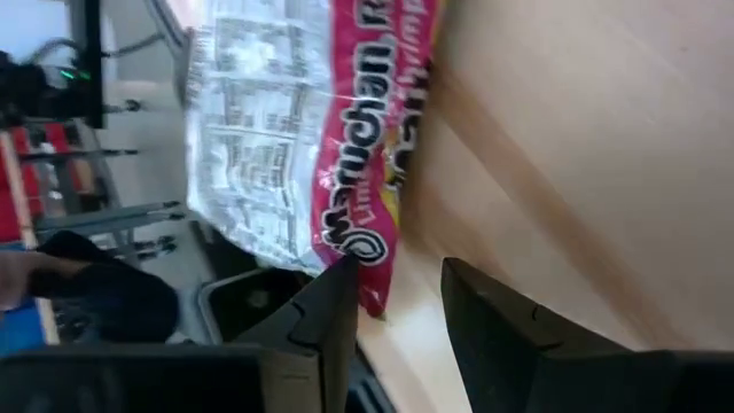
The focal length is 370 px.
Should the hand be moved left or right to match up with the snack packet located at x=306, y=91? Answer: It's left for the snack packet located at x=306, y=91.
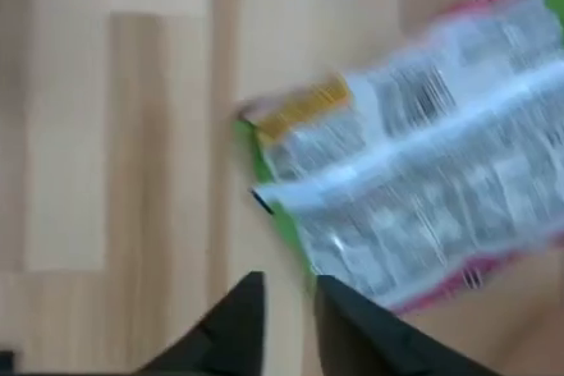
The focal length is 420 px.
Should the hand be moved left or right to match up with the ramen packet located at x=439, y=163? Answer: It's right for the ramen packet located at x=439, y=163.
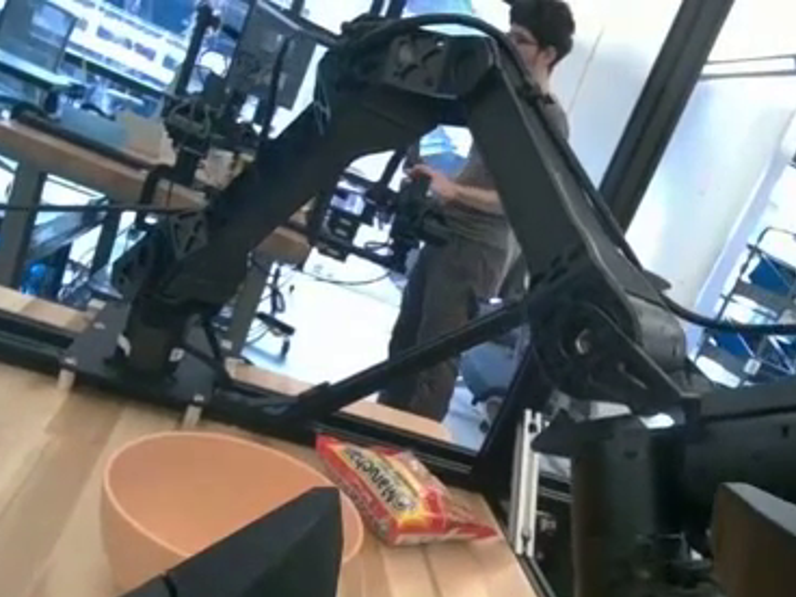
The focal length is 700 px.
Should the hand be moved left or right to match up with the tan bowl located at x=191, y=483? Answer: It's left for the tan bowl located at x=191, y=483.
